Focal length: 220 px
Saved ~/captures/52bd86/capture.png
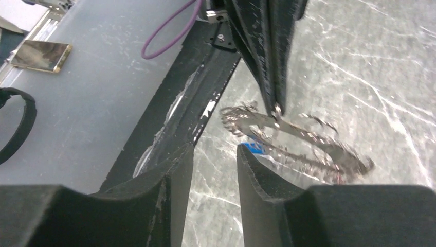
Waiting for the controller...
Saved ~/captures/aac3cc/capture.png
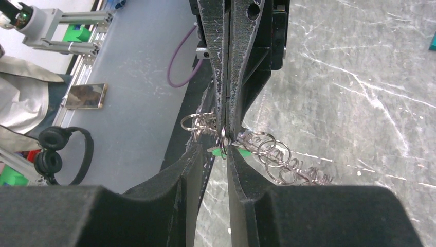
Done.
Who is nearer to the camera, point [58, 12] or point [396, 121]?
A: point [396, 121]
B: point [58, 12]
A: point [396, 121]
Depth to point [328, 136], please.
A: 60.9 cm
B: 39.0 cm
B: 39.0 cm
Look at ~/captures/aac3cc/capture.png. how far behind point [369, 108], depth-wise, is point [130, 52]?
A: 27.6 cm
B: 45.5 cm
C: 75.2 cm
A: 27.6 cm
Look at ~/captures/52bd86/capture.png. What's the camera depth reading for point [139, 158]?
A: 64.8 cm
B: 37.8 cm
B: 37.8 cm
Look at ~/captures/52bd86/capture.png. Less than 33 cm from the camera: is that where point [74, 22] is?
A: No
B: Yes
A: No
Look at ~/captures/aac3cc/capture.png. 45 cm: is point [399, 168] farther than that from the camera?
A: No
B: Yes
A: No
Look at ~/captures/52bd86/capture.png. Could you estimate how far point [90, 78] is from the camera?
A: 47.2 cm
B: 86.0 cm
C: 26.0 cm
A: 47.2 cm
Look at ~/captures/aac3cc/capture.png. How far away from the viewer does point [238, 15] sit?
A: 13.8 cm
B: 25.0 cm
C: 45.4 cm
A: 13.8 cm
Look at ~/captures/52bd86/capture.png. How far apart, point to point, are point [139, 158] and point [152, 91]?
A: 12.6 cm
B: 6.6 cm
A: 12.6 cm
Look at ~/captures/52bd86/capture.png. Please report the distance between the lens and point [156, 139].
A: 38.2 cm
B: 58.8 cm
A: 38.2 cm
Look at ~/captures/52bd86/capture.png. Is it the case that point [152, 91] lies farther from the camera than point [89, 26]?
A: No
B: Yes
A: No
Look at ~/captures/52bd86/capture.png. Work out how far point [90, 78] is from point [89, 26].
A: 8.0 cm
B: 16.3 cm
B: 16.3 cm
